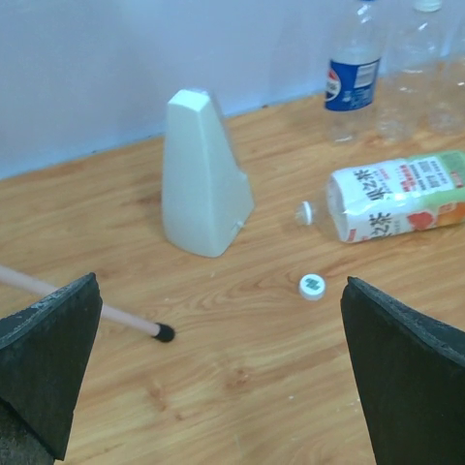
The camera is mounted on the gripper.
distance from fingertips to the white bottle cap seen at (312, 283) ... 364 millimetres.
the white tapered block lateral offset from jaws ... 20 millimetres left.
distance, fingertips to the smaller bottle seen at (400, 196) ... 402 millimetres.
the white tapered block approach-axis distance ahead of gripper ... 251 millimetres.
